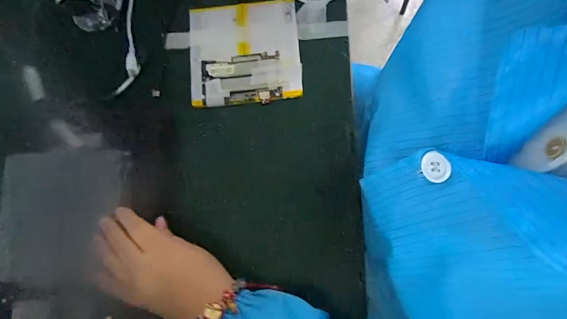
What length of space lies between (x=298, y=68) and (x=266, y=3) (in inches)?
3.66

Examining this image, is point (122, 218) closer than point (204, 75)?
Yes

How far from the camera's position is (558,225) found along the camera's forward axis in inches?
5.48

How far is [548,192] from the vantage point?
0.471 ft

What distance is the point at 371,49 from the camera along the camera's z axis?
46.72 inches

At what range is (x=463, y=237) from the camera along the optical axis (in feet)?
0.603

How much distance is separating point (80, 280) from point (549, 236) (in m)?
0.405

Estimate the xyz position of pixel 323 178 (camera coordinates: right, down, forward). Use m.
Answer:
(0.046, 0.021, 0.366)

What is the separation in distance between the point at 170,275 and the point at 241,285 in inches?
2.52

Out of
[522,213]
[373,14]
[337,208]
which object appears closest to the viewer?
[522,213]

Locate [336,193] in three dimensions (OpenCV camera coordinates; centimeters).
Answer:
(6.0, 3.8, 36.0)

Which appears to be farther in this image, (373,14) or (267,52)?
(373,14)

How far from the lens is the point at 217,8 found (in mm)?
390

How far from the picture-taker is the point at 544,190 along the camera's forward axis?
0.475 feet

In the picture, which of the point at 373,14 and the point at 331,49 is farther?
the point at 373,14

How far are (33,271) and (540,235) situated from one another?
1.441 ft

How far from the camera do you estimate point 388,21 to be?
45.48 inches

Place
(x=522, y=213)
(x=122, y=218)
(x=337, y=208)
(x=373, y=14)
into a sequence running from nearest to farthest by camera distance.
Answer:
(x=522, y=213)
(x=122, y=218)
(x=337, y=208)
(x=373, y=14)

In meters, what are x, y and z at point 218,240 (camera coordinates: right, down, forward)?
(-0.071, 0.089, 0.361)

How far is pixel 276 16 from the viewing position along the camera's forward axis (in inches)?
14.93

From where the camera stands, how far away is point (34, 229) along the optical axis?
358 millimetres

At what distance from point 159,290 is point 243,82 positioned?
0.225m

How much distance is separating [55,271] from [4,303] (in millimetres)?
49
